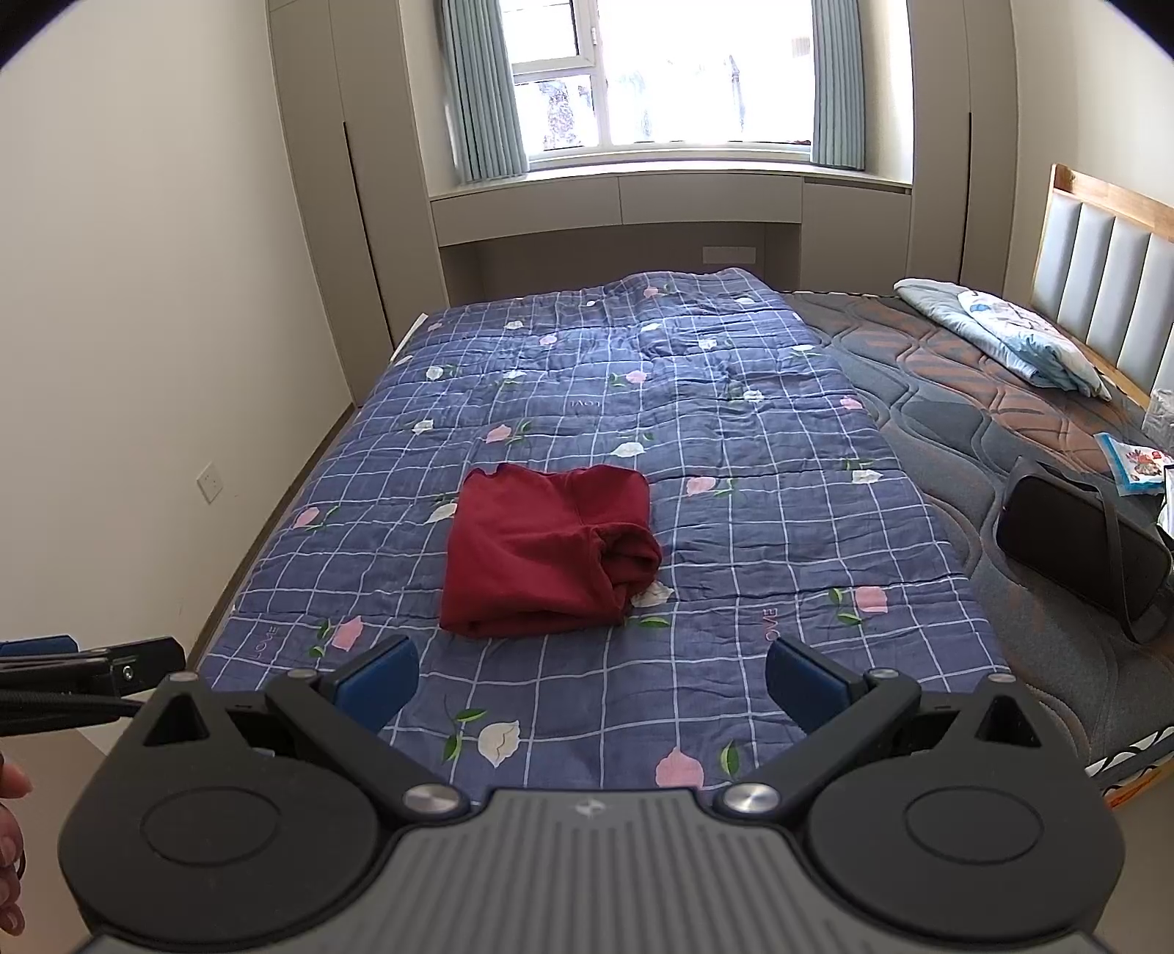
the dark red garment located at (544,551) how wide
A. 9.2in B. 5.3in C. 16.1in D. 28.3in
A.
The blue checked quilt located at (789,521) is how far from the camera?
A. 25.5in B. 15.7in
A.
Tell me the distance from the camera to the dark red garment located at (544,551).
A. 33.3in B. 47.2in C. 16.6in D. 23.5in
D.
